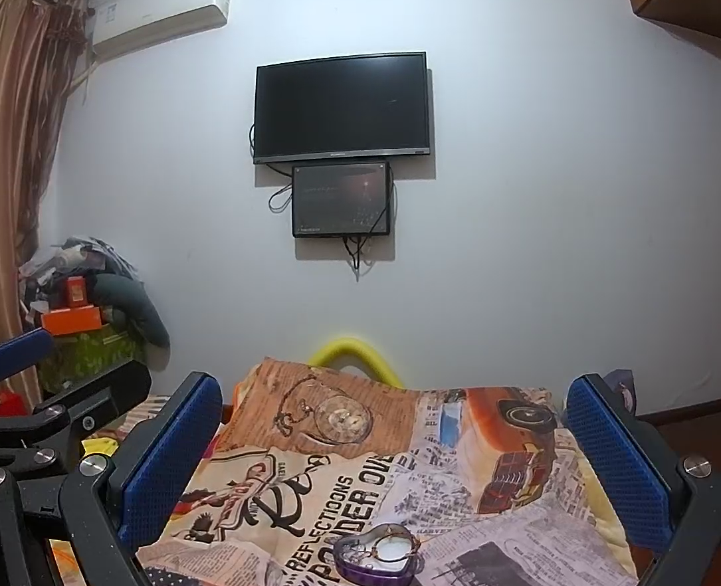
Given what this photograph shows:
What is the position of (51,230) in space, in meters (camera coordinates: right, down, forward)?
(-1.818, -0.318, 1.879)

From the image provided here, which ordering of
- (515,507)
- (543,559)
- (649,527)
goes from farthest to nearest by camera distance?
(515,507)
(543,559)
(649,527)

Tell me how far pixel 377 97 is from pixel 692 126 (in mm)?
1520

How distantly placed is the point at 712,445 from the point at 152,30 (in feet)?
11.22

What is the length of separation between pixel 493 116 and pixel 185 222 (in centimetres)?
144.3

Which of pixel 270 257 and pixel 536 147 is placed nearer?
pixel 536 147

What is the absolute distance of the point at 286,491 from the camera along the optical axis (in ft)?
1.85

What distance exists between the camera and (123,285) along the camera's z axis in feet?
5.33

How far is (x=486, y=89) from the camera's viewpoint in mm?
1495

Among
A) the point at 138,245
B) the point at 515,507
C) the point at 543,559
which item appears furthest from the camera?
the point at 138,245

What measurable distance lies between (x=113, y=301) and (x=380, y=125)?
4.490 feet

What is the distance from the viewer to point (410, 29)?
1.50m

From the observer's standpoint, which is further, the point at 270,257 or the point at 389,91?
the point at 270,257

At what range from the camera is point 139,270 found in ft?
6.03

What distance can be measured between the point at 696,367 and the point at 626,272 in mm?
703

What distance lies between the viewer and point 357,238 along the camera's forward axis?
1.66 meters

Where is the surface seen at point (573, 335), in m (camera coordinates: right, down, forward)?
(0.911, 0.198, 1.592)

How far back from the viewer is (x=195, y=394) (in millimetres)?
112

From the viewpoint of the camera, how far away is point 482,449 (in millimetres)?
776

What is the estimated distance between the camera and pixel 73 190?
185.5 centimetres

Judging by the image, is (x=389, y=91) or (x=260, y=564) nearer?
(x=260, y=564)

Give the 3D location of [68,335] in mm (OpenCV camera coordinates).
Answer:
(-1234, 200, 1409)

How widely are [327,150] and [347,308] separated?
651 mm
